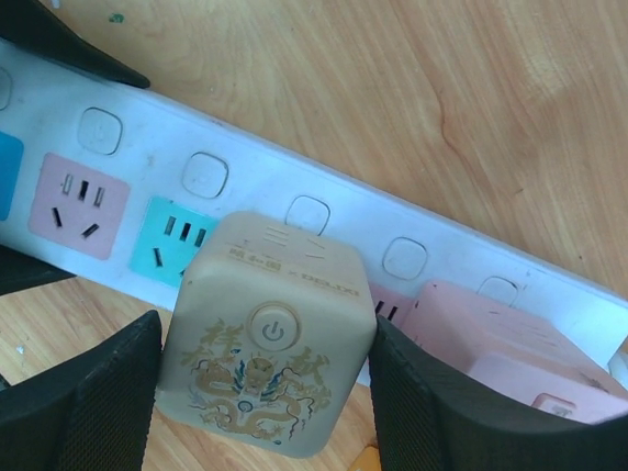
To line the pink adapter up vertically with the beige cube plug in the picture, must the pink adapter slide to the left?
A) no B) yes
Answer: B
Along the camera's left-right direction, which way would the pink adapter have to move to get closer to the beige cube plug: right or left?
A) left B) right
Answer: A
